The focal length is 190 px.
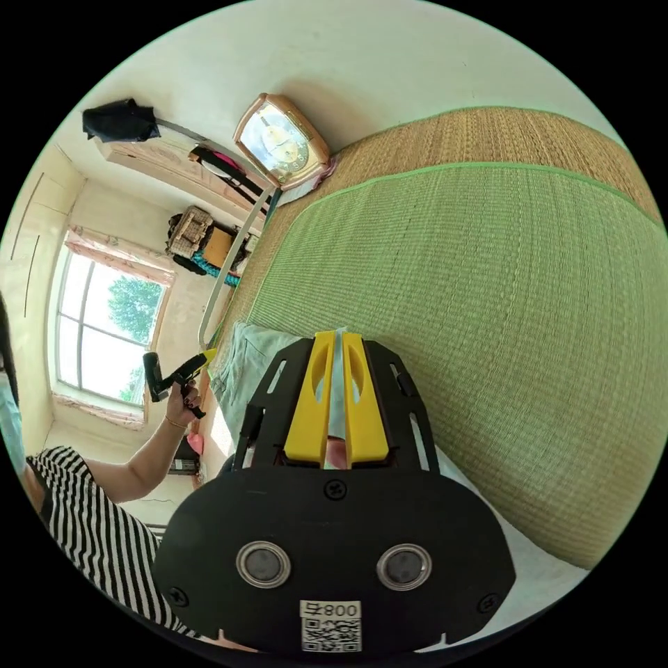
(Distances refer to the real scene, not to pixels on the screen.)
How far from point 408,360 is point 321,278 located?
0.727 feet

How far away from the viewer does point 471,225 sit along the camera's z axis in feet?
0.568

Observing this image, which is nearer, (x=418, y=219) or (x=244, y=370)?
(x=418, y=219)

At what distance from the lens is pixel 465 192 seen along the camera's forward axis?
179 millimetres

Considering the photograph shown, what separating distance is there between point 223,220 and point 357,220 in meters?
1.855

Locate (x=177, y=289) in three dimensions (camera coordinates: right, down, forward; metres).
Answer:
(-1.958, -0.632, 1.892)

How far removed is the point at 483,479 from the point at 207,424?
300.8 cm

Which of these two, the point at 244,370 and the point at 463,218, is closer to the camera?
the point at 463,218

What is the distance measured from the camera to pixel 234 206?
1299 mm

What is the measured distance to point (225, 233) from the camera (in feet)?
5.373

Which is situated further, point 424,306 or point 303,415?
point 424,306

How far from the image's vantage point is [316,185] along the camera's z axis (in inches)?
18.91

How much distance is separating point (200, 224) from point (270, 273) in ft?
5.232

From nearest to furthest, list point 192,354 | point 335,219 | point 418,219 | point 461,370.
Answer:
point 461,370, point 418,219, point 335,219, point 192,354

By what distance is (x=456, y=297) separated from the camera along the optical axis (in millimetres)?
178

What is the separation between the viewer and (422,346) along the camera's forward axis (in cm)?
19.4

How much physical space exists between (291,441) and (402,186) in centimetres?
37.5

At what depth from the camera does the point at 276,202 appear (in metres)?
0.684

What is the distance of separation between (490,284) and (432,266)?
0.071 metres

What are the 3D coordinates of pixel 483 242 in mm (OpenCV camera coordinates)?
(163, -107, 162)

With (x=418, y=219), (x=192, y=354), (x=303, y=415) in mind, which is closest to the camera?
(x=303, y=415)

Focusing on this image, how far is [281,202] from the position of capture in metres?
0.636

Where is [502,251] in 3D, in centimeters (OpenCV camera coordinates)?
(17.3, -9.2, 14.6)
